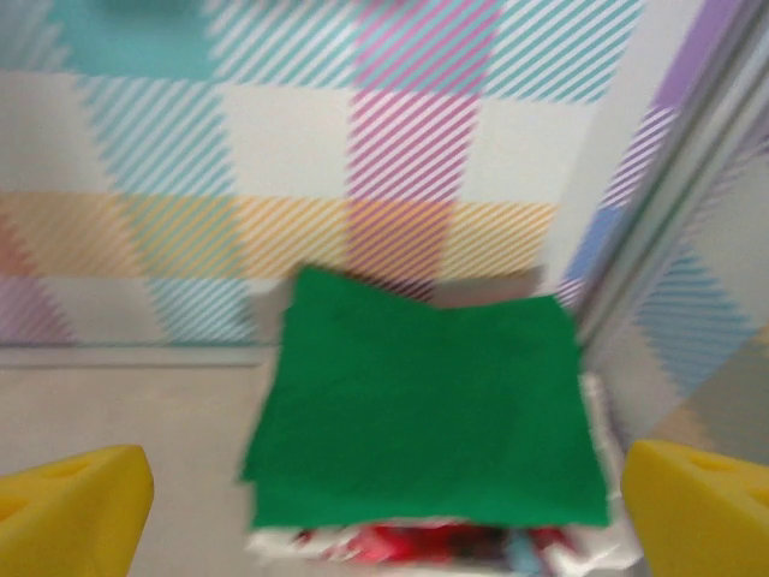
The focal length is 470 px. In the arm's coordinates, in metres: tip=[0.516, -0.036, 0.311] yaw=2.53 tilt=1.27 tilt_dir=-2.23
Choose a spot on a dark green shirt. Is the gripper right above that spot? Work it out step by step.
Dark green shirt: at (421, 397)
Going straight down, the gripper lands: below the picture
Offset right in the picture ≈ 0.053 m
Offset up in the picture ≈ 0.157 m
Picture right, in the arm's axes = (cos(yaw), sin(yaw)) = (cos(2.53), sin(2.53)) = (-0.819, 0.574)
Picture up, in the arm's axes = (-sin(yaw), cos(yaw)) = (-0.574, -0.819)
Move = offset right · picture right + offset up · picture up = 0.053 · (-0.819, 0.574) + 0.157 · (-0.574, -0.819) = (-0.134, -0.098) m
Target = tip + move = (0.516, -0.036) + (-0.134, -0.098) = (0.382, -0.134) m
Distance to move = √((-0.134)² + (-0.098)²) = 0.166 m
Lined up (within 0.02 m)? 0.166 ≥ 0.02, so no
